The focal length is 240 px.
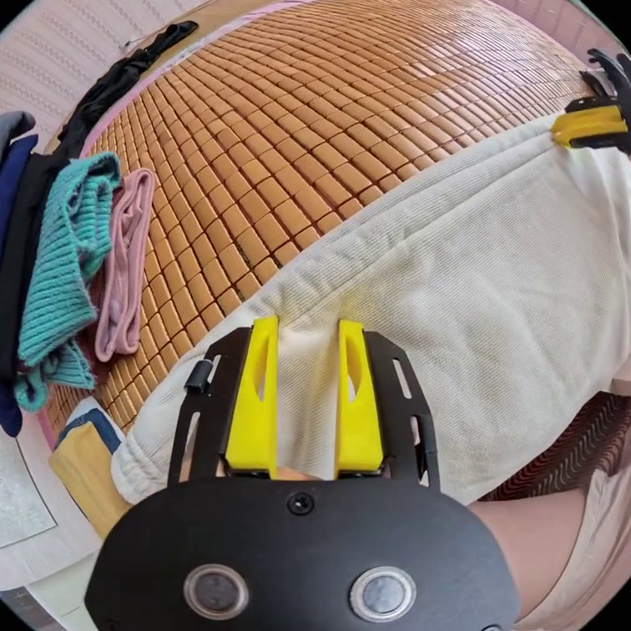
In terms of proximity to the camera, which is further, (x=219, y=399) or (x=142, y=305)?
(x=142, y=305)

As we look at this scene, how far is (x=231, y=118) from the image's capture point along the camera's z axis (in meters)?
0.219

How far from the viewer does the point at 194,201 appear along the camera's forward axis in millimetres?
215

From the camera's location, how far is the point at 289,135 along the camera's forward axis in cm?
20.5

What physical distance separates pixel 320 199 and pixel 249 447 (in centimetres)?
19.0

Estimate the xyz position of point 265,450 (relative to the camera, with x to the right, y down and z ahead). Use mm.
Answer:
(-15, 40, 62)

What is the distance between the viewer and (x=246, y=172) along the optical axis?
20.7 cm

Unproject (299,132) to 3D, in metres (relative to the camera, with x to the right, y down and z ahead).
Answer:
(-0.016, -0.191, 0.202)

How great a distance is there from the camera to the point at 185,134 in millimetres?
228

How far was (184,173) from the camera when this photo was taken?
221mm

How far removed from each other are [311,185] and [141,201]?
8.05 inches

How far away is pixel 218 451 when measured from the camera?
2.35 inches

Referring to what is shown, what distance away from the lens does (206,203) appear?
0.695ft

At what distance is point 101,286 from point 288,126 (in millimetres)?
265

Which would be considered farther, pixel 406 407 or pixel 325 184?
pixel 325 184

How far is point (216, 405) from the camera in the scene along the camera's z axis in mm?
74

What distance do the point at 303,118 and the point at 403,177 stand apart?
0.133 metres

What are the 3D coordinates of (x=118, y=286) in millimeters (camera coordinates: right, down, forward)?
(-226, -34, 211)

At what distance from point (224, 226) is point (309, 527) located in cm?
22.8

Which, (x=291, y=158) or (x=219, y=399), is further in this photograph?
(x=291, y=158)

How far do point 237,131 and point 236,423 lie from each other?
29.5 cm
